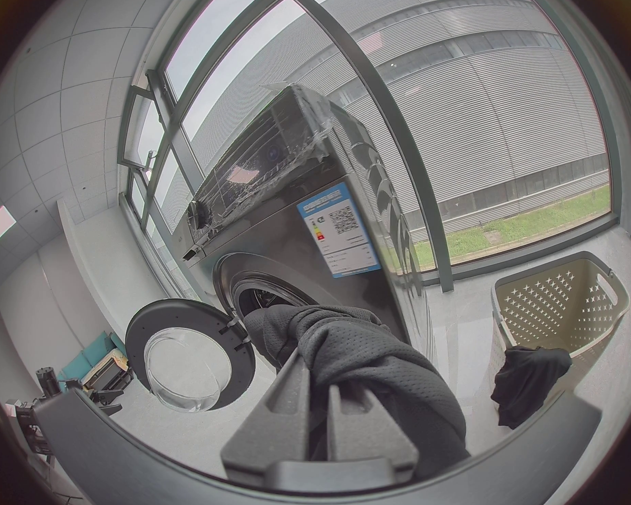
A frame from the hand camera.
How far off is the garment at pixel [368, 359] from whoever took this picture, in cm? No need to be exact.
6
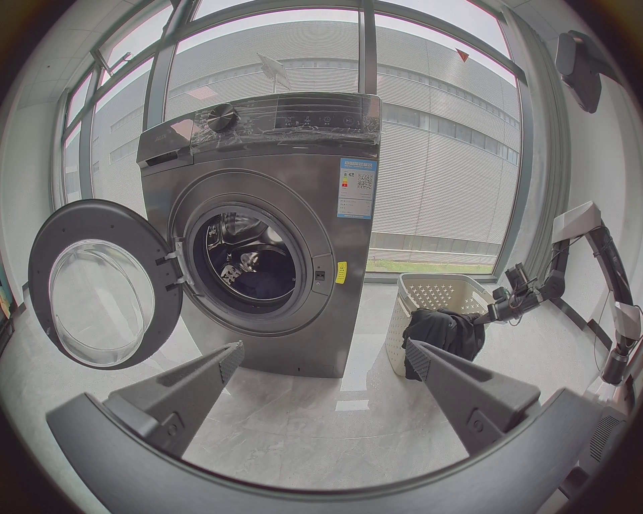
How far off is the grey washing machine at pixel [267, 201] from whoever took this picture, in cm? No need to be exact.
33
